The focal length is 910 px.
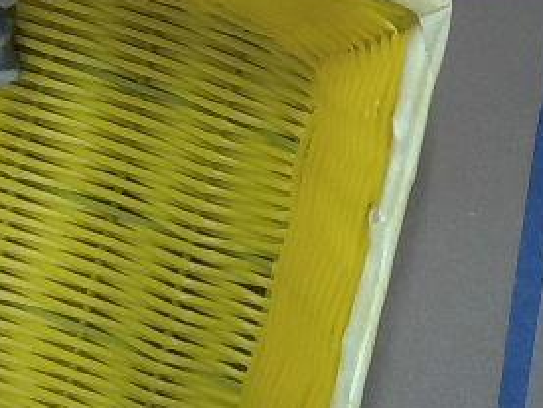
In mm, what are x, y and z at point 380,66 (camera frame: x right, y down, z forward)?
(31, -40, 257)

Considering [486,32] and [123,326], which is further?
[123,326]

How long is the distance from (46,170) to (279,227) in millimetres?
85

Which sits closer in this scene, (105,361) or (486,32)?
(486,32)

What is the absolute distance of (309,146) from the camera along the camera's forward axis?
308 mm

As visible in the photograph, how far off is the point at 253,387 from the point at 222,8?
0.424 ft

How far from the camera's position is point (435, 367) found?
1.068ft

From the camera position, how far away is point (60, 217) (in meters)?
0.334

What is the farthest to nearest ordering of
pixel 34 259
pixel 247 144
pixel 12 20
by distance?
pixel 34 259 > pixel 247 144 > pixel 12 20

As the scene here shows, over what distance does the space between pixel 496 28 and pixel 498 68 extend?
0.045 feet

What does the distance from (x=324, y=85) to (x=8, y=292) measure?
0.139 meters

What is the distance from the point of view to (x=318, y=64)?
0.298 m

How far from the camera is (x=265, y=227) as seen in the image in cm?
31.8

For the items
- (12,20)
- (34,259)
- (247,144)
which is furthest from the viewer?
(34,259)

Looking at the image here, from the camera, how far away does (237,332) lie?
0.327 m

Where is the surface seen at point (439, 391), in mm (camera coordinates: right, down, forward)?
(60, 67, 326)

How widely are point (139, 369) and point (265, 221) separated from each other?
72 millimetres

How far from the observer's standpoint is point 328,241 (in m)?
0.280

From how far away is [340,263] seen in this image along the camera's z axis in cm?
27.0

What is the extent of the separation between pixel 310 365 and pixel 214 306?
2.29 inches

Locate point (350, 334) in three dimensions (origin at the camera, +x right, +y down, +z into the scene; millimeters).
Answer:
(22, 37, 259)

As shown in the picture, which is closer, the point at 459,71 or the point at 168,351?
the point at 459,71

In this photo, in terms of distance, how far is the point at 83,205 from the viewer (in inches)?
13.05
